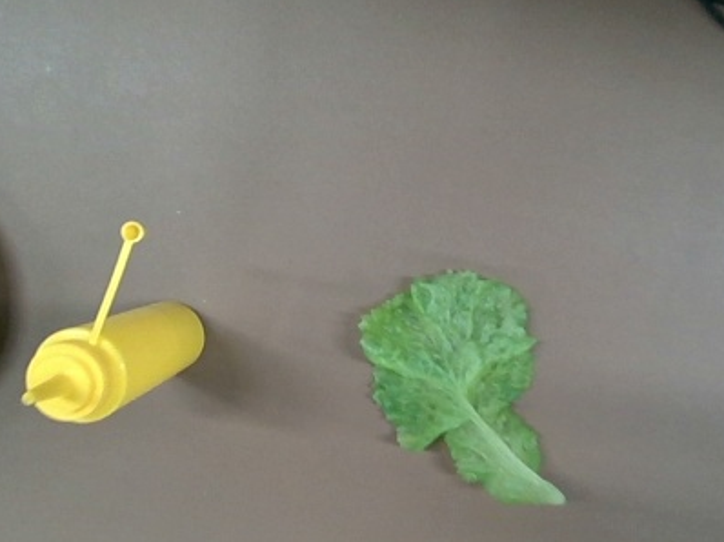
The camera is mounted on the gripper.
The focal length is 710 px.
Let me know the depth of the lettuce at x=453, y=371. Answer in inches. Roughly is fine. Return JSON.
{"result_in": 18}
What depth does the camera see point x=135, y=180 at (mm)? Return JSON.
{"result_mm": 481}
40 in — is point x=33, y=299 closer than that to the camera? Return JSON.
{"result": true}
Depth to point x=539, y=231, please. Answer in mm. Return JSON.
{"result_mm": 466}
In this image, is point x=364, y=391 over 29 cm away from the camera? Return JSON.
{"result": true}
